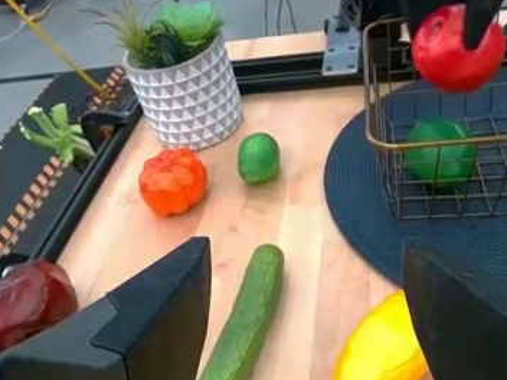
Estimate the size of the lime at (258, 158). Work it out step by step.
Physical span ≈ 5.9 cm
Endpoints: (258, 133), (258, 183)
Span in the image = 183 − 133 = 50 px
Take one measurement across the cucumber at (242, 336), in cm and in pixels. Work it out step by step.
Physical span ≈ 3.4 cm
Endpoints: (223, 328), (262, 345)
Span in the image = √((262 − 223)² + (345 − 328)²) = 43 px
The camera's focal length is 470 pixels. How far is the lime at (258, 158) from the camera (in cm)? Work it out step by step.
Depth = focal length × physical span ÷ span in the image = 470 × 5.9 ÷ 50 = 55.5 cm
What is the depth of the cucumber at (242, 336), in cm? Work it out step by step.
Depth = focal length × physical span ÷ span in the image = 470 × 3.4 ÷ 43 = 37.2 cm
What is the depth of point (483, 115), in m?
0.56
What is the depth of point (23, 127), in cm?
84.6
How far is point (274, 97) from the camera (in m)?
0.68
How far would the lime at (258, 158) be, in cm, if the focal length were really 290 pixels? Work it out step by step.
Depth = focal length × physical span ÷ span in the image = 290 × 5.9 ÷ 50 = 34.2 cm
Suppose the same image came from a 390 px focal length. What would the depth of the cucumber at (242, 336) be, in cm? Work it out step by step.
Depth = focal length × physical span ÷ span in the image = 390 × 3.4 ÷ 43 = 30.8 cm
